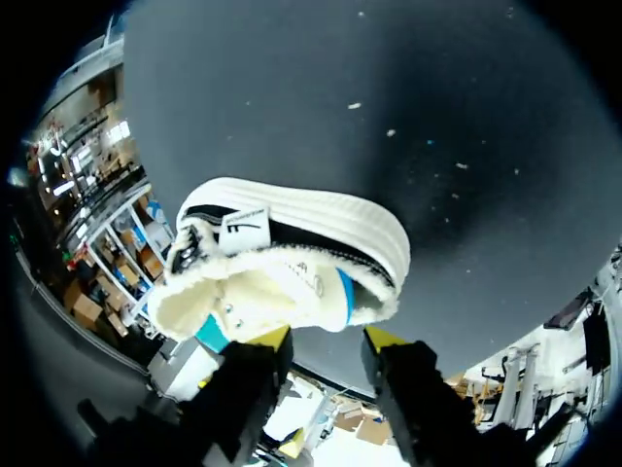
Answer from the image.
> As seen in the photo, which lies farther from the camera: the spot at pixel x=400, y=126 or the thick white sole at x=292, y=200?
thick white sole at x=292, y=200
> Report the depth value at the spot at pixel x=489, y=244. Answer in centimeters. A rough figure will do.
9
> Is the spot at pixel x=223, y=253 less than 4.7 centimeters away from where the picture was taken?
no
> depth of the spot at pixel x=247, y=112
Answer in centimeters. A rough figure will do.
11
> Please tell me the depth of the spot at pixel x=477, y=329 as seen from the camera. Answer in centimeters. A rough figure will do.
14
